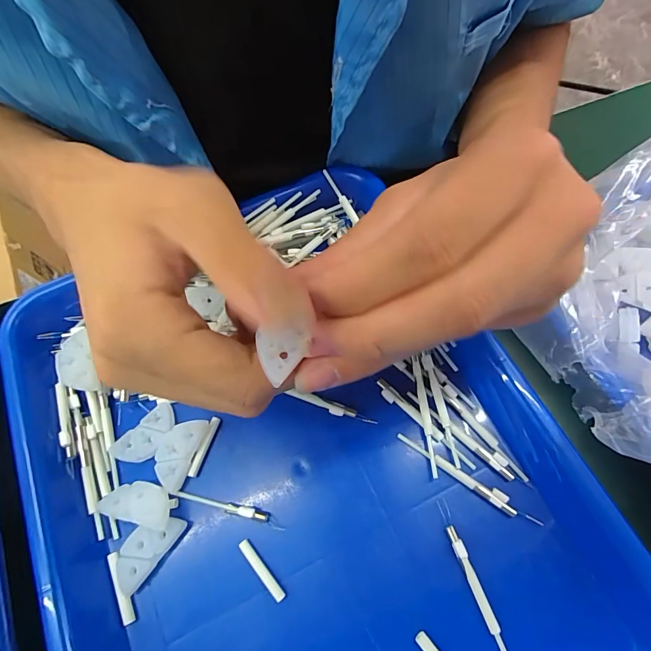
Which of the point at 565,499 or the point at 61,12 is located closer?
the point at 61,12

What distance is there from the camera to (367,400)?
22.2 centimetres

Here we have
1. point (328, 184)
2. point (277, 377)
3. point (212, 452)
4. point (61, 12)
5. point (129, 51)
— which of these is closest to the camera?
point (277, 377)

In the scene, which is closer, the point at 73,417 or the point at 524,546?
the point at 524,546

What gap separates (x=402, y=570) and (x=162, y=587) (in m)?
0.122

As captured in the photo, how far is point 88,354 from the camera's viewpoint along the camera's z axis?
235 mm

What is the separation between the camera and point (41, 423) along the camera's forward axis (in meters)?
0.220

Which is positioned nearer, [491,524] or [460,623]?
[460,623]

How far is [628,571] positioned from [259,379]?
0.600ft

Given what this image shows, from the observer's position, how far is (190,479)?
8.42 inches

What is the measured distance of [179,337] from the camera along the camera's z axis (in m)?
0.131

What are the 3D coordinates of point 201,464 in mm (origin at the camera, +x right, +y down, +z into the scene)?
(-68, 78, 216)

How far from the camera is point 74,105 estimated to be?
19.0 centimetres

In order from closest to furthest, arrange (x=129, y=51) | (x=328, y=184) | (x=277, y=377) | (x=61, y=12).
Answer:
1. (x=277, y=377)
2. (x=61, y=12)
3. (x=129, y=51)
4. (x=328, y=184)

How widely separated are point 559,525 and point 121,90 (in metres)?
0.288

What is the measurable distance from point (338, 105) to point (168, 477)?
21.6 centimetres

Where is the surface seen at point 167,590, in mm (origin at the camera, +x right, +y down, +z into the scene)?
(-80, 135, 194)

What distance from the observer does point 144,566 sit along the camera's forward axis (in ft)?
0.628

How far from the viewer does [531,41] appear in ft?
0.844

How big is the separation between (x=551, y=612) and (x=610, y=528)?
0.049 meters

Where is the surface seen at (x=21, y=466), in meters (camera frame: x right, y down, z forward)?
(-0.151, 0.071, 0.200)

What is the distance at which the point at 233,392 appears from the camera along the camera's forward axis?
13.8 centimetres

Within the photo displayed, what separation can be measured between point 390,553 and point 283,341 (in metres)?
0.132
